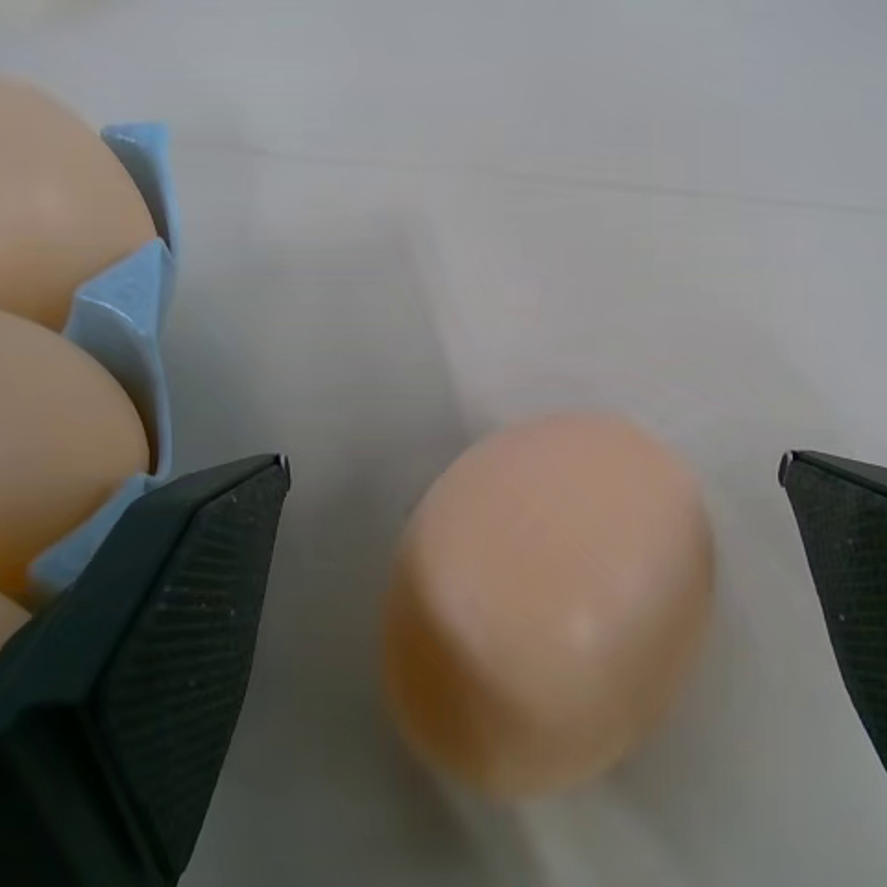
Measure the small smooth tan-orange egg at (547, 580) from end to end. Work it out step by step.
Real size ≈ 4.5 cm
Endpoints: (547, 418), (547, 791)
Size in the image = 791 − 418 = 373 px
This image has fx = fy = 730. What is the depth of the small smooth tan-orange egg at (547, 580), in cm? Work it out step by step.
Depth = focal length × real size ÷ size in the image = 730 × 4.5 ÷ 373 = 8.8 cm
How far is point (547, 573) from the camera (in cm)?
8.1
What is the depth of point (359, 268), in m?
0.161
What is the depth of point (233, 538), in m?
0.082
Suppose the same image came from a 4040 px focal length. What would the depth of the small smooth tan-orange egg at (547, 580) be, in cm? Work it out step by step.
Depth = focal length × real size ÷ size in the image = 4040 × 4.5 ÷ 373 = 48.7 cm
